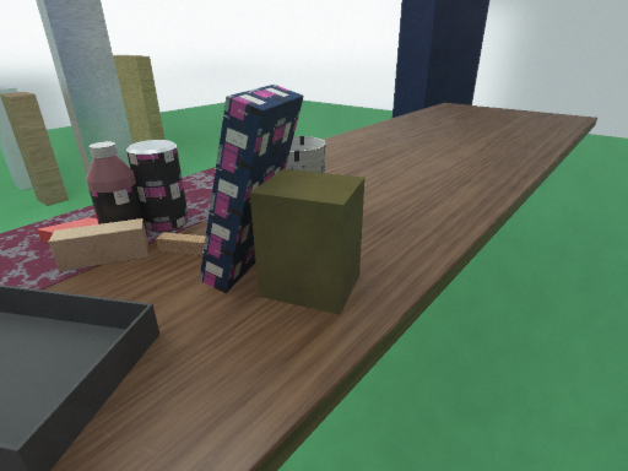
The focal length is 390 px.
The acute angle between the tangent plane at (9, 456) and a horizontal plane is 90°.
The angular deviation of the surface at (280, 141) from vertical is 17°.
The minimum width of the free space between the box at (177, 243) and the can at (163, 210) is 37 mm.
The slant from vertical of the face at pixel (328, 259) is 0°.
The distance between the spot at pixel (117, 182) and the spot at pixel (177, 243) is 107 mm.
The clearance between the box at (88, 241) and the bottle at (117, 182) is 9 mm.
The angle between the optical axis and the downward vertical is 63°.
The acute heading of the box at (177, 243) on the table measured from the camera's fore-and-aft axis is 79°.
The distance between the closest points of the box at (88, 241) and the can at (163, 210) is 38 mm.
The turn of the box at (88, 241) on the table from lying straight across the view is 20°.
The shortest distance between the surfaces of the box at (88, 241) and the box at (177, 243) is 12 mm.
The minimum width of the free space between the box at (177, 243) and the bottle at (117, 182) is 38 mm.
